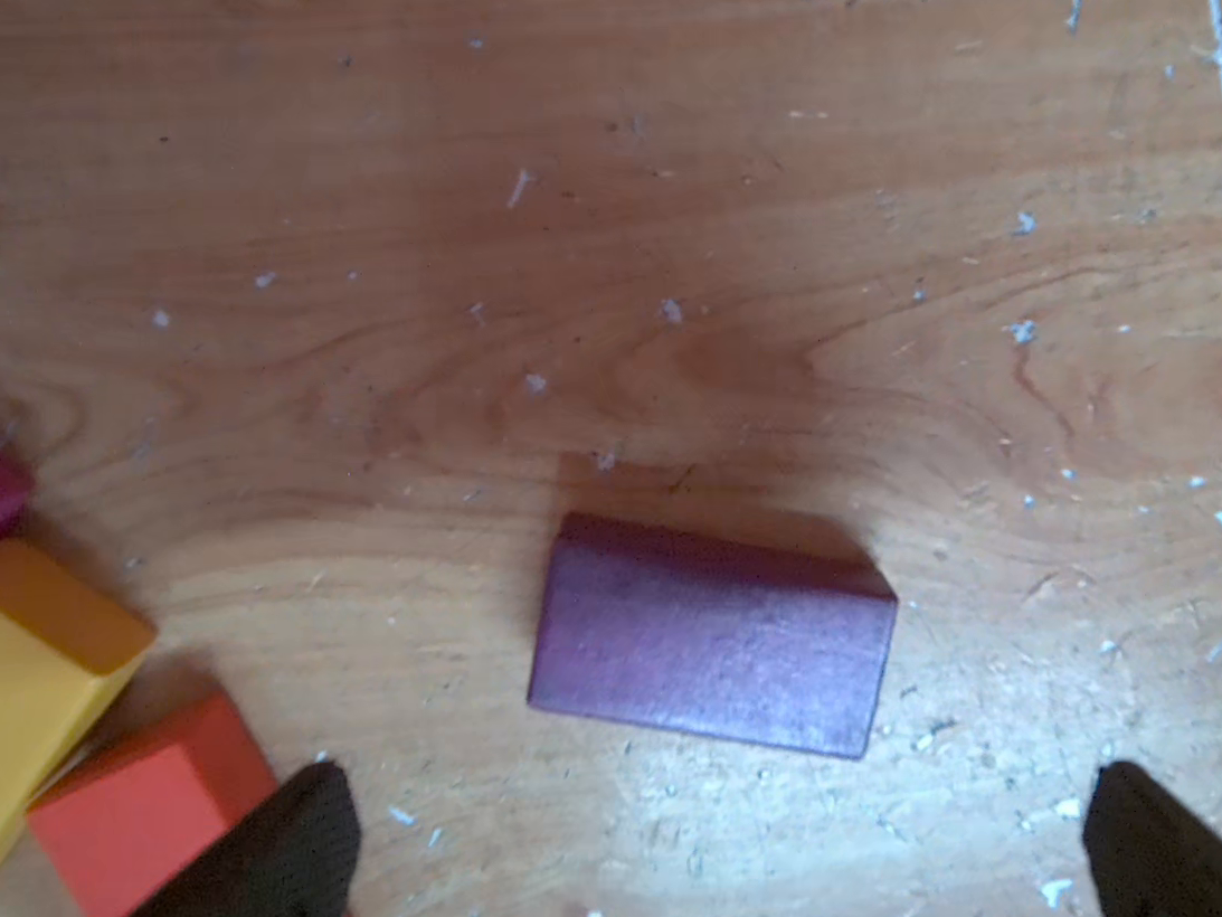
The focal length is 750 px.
**How long is the small purple block from one end to the other?
a. 15.3 centimeters
b. 3.6 centimeters
c. 5.9 centimeters
d. 9.5 centimeters**
c

**What's the depth of the small purple block in this frame?
a. 12.6 centimeters
b. 5.9 centimeters
c. 2.7 centimeters
d. 1.3 centimeters**
a

